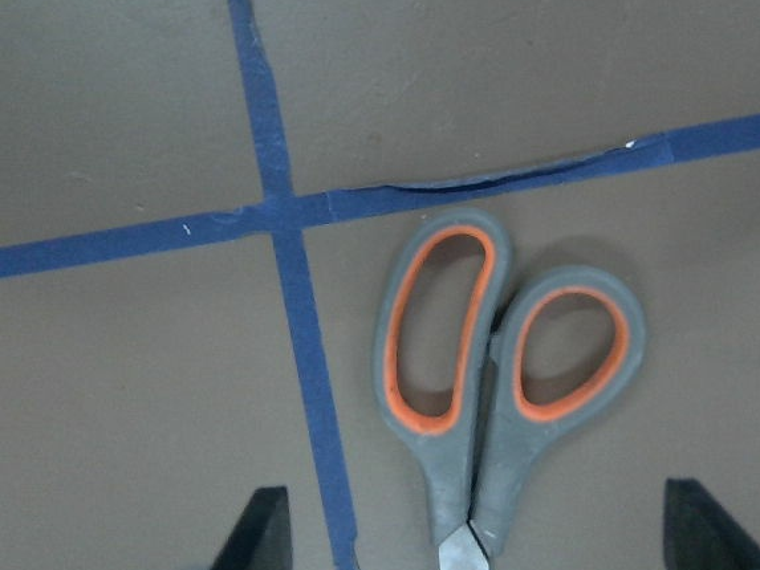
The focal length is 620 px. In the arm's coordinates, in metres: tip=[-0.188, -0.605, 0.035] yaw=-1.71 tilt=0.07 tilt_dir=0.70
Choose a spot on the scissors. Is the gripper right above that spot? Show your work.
Scissors: pixel (499, 391)
Spot straight below the gripper: (472, 456)
Gap right in the picture ≈ 0.009 m
Gap up in the picture ≈ 0.019 m
Picture right, in the arm's axes = (cos(yaw), sin(yaw)) = (cos(-1.71), sin(-1.71)) = (-0.139, -0.990)
Picture up, in the arm's axes = (-sin(yaw), cos(yaw)) = (0.990, -0.139)
Move = gap right · picture right + gap up · picture up = 0.009 · (-0.139, -0.990) + 0.019 · (0.990, -0.139) = (0.018, -0.012) m
Target = tip + move = (-0.188, -0.605) + (0.018, -0.012) = (-0.170, -0.617) m
Length of the move = √(0.018² + (-0.012)²) = 0.022 m
Lined up (within 0.02 m)? 0.022 ≥ 0.02, so no
